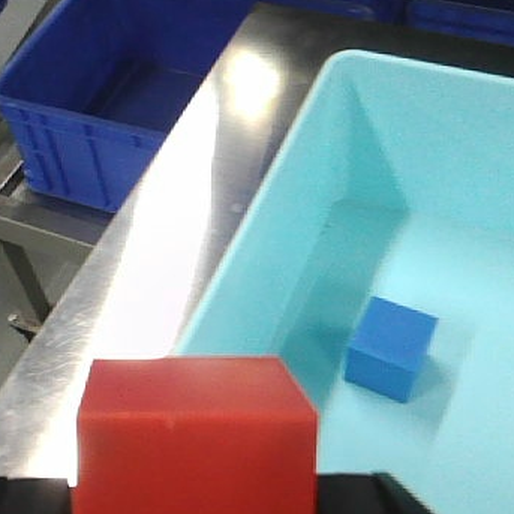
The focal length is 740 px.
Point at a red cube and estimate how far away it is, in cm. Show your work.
Position in the image: (195, 492)
Opposite edges: (72, 498), (315, 498)
Span in the image = 315 - 72 = 243 px
Physical span ≈ 3.4 cm
Depth = focal length × physical span / span in the image = 740 × 3.4 / 243 = 10.4 cm
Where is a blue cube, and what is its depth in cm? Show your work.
Position in the image: (393, 348)
Opposite edges: (372, 390), (404, 308)
Span in the image = √((404 - 372)² + (390 - 308)²) = 88 px
Physical span ≈ 4.5 cm
Depth = focal length × physical span / span in the image = 740 × 4.5 / 88 = 37.8 cm
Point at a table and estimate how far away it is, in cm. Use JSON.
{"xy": [54, 396], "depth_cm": 39.1}
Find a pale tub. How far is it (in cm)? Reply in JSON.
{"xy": [300, 215], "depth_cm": 39.9}
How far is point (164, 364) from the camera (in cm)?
12.5
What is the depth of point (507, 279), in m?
0.415
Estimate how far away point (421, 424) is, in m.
0.370
